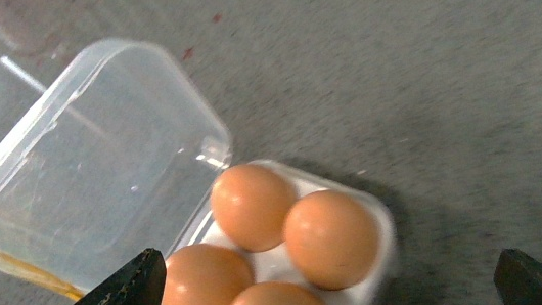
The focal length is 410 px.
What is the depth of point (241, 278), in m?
0.189
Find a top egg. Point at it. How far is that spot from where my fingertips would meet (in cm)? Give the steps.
Where the fingertips would meet: pixel (320, 260), depth ≈ 10.0 cm
Top egg: pixel (252, 200), depth ≈ 19.6 cm
Forward = object depth − fingertip depth = 19.6 − 10.0 = 9.6 cm
Right of the fingertips ≈ -2.5 cm
Down from the fingertips ≈ -0.8 cm
Straight-line distance = √(forward² + right² + down²) = √(9.6² + (-2.5)² + (-0.8)²) = 10.0 cm
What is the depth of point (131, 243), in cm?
22.4
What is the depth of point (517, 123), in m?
0.211
